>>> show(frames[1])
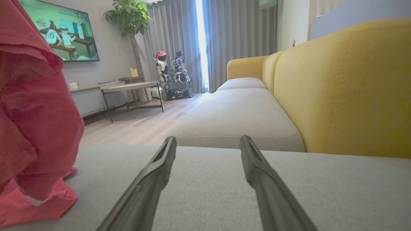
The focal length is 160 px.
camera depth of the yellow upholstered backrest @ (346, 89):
0.41 m
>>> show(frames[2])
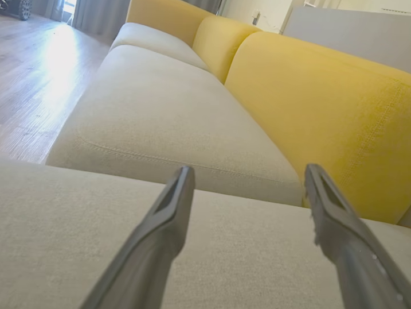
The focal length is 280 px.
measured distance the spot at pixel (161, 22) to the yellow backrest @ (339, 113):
2.37 m
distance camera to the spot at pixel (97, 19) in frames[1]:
2.62 m
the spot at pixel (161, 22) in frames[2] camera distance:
2.64 m
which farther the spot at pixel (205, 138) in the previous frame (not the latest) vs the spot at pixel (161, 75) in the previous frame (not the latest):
The spot at pixel (161, 75) in the previous frame (not the latest)
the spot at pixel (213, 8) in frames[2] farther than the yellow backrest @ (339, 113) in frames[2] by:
2.74 m
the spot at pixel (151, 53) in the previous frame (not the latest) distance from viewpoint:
3.93 m
